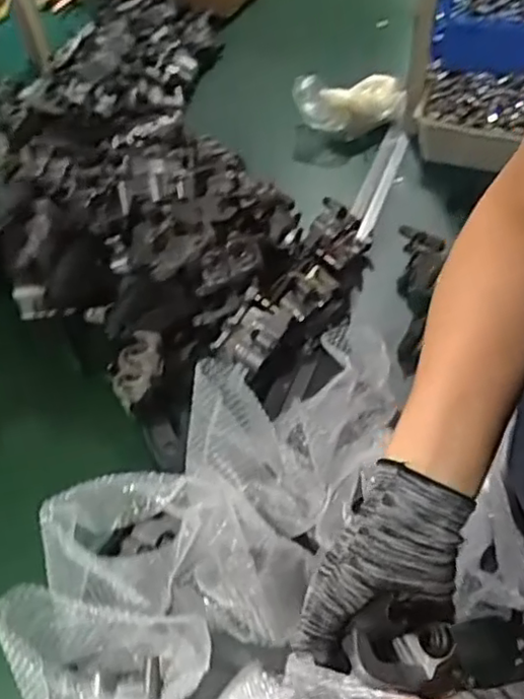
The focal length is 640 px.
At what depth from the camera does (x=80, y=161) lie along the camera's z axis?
89.2 centimetres

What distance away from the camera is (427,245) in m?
0.764

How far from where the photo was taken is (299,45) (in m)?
1.283

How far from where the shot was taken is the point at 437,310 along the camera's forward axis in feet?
1.335

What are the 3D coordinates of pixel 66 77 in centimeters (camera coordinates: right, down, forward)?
(-30.8, -41.8, 109.5)

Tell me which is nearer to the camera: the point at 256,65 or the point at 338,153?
the point at 338,153

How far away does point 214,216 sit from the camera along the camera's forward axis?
0.747 m

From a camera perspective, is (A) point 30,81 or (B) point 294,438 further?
(A) point 30,81

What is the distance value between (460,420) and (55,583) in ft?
1.042

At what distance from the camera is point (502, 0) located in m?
0.869

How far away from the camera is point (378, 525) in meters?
0.339

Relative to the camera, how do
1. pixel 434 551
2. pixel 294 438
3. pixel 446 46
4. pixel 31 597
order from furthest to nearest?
pixel 446 46 → pixel 294 438 → pixel 31 597 → pixel 434 551

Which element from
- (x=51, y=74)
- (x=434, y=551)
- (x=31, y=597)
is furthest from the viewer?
(x=51, y=74)

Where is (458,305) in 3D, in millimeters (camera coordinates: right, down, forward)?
(122, -24, 398)

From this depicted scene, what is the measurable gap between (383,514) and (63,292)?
549mm

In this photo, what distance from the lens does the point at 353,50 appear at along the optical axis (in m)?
1.322

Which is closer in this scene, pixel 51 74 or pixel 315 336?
pixel 315 336

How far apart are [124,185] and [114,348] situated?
181 mm

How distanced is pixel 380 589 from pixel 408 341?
0.447m

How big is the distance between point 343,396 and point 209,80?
826 mm

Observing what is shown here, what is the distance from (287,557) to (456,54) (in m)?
0.739

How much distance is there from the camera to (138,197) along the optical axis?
74.0cm

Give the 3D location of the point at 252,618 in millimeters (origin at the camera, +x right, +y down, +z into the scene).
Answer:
(-7, 218, 486)
